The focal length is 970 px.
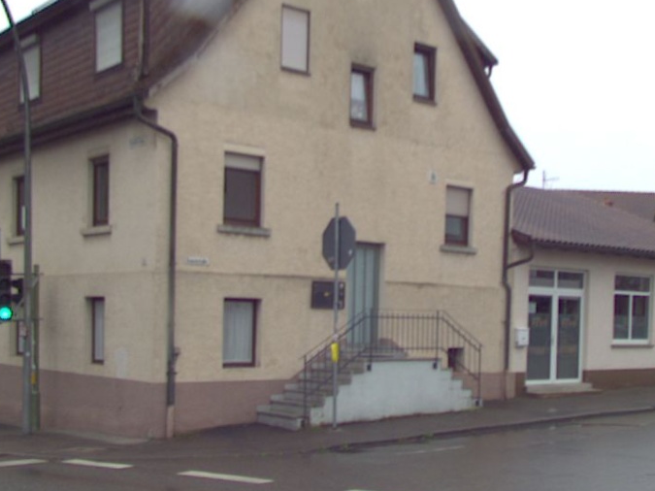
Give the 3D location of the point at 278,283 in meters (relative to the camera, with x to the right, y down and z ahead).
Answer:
(-0.90, 0.68, 17.55)

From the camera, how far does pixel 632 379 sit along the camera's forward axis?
2471 cm

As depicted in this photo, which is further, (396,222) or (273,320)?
(396,222)

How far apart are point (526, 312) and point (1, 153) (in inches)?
472

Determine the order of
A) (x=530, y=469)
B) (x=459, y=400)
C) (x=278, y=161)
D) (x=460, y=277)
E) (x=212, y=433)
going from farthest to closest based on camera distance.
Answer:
(x=460, y=277)
(x=459, y=400)
(x=278, y=161)
(x=212, y=433)
(x=530, y=469)

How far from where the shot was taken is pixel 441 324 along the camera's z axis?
20290mm

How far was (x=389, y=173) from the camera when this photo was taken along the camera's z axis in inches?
769

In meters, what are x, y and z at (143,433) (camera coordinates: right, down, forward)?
(-3.11, 3.07, 16.06)

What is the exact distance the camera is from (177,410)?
53.0 feet

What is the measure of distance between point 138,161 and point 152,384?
3.73 metres

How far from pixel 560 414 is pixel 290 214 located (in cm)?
677

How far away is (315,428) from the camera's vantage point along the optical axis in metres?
16.6

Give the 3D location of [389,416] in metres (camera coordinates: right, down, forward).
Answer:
(1.15, 3.07, 17.75)

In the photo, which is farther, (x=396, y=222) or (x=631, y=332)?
(x=631, y=332)

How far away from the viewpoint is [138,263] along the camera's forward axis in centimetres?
1657

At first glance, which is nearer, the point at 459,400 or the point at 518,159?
the point at 459,400

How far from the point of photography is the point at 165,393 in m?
16.0

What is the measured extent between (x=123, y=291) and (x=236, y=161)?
300 centimetres

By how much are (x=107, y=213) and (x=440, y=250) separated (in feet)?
23.1

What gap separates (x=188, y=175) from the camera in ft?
54.4

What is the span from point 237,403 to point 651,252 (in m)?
12.7

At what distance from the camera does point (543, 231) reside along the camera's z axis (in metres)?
23.6

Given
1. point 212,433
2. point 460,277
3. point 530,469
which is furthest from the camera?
point 460,277
